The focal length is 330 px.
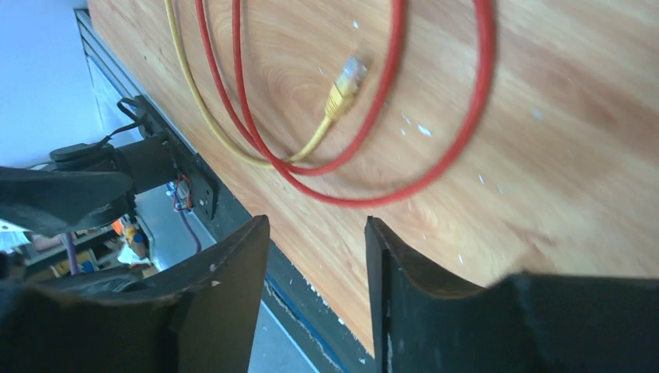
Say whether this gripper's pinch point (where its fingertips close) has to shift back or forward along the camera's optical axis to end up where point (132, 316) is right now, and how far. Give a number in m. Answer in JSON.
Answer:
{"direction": "back", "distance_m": 0.104}

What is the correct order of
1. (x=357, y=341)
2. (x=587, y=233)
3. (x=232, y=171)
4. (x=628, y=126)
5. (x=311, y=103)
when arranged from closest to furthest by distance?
1. (x=628, y=126)
2. (x=587, y=233)
3. (x=311, y=103)
4. (x=357, y=341)
5. (x=232, y=171)

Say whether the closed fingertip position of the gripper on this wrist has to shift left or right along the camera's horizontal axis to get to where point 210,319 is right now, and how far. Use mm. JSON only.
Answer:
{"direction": "left", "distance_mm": 19}

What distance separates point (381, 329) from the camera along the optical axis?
82 millimetres

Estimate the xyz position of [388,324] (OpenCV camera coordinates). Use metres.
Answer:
(0.014, 0.030, 0.072)

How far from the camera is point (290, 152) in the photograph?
0.273 m

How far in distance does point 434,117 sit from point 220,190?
29.3 cm

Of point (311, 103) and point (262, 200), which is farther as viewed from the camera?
point (262, 200)

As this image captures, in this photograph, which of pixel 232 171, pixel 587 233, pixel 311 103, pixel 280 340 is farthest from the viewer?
pixel 280 340

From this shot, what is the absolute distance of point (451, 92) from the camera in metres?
0.162

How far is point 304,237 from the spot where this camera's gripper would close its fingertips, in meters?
0.162

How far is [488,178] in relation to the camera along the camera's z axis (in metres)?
0.166

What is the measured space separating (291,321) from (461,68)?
13.21 inches

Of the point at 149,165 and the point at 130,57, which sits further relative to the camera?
the point at 130,57

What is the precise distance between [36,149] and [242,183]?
530 mm

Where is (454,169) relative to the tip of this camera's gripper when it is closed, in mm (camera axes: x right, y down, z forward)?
(74, -26, 27)

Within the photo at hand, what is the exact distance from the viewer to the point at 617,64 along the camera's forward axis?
4.61 inches

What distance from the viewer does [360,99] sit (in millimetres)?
202

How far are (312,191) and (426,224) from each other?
0.091 metres

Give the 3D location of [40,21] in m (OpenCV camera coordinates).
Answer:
(-0.438, -0.250, 0.507)

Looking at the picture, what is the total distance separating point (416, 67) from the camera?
0.556 ft

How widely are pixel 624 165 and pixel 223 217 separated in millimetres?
382

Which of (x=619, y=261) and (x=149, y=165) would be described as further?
(x=149, y=165)

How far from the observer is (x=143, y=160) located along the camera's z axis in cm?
40.3

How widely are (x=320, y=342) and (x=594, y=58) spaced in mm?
341

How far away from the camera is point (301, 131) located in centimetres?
25.3

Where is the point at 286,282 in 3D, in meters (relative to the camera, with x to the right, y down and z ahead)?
(-0.044, 0.109, 0.370)
